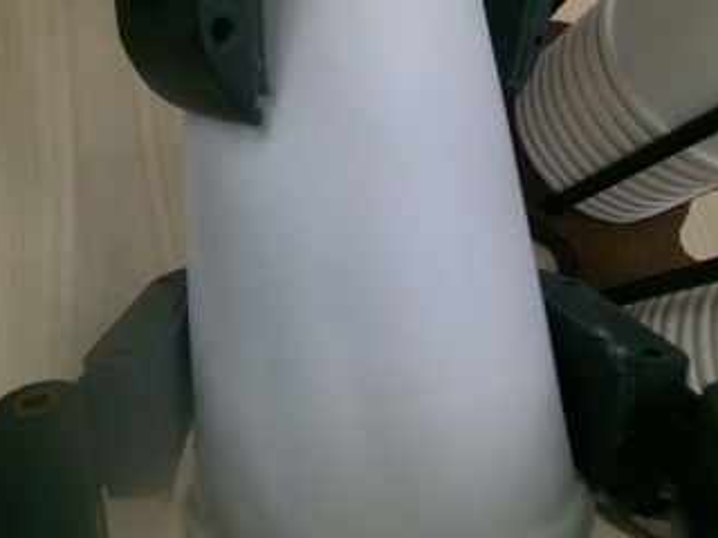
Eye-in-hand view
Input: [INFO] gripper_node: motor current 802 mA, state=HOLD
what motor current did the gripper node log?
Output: The gripper node logged a motor current of 802 mA.
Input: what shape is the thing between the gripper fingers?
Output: Tapered cylinder
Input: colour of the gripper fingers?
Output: Dark grey, nearly black
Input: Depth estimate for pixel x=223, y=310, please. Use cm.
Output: 6.4 cm
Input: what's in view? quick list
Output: White cups, a holder with black rods, gripper fingers, wooden surface
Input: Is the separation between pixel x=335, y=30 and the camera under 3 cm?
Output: no
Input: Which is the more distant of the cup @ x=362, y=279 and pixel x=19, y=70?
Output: pixel x=19, y=70
